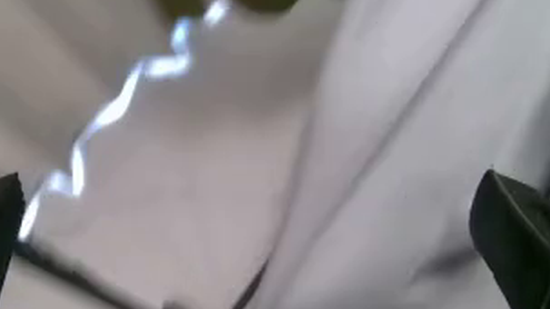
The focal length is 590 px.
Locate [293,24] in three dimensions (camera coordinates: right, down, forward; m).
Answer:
(0.038, -0.315, 1.489)

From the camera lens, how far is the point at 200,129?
1.407 metres

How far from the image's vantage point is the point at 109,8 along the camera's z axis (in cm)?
139.6

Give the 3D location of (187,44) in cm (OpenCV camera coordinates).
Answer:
(-23.3, -28.7, 155.9)

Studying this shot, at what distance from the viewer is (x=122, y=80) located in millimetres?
1514

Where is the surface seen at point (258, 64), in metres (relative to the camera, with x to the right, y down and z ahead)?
(-0.045, -0.215, 1.457)

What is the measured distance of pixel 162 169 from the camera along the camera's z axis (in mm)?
1380

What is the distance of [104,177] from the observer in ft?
4.664

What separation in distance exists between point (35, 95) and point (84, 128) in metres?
0.180

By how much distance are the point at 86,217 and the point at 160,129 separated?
0.282 m

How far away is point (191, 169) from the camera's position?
4.445ft

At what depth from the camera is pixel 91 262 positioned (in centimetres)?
130.5

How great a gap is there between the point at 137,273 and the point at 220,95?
1.563 feet

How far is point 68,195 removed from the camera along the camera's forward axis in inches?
56.00

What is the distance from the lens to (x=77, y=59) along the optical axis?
136.6 cm
